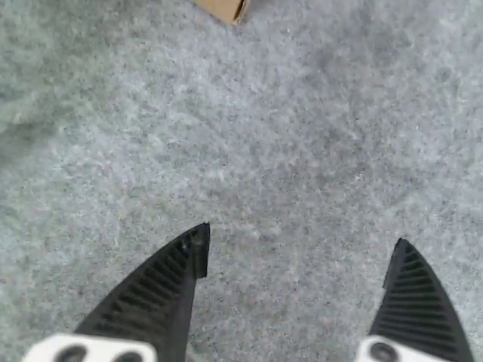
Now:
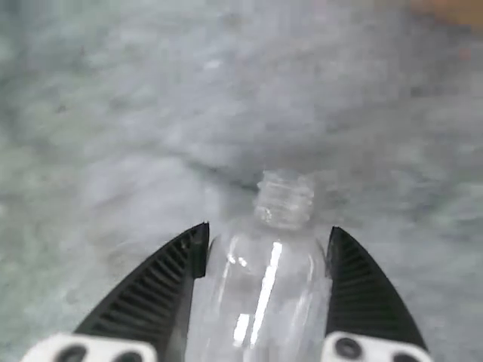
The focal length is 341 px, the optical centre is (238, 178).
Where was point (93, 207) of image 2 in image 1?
out of view
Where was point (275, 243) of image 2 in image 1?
out of view
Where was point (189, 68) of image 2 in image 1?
out of view
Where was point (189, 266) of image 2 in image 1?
on the gripper
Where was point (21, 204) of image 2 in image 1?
out of view
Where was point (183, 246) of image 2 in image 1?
on the gripper
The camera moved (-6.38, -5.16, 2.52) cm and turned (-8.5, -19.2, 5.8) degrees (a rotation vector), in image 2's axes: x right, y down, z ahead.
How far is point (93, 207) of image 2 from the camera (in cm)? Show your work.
Match in image 1: out of view, so can't triangulate
Estimated depth ~ 16.0 cm
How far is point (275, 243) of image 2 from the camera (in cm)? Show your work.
Match in image 1: out of view, so can't triangulate
Estimated depth ~ 13.2 cm
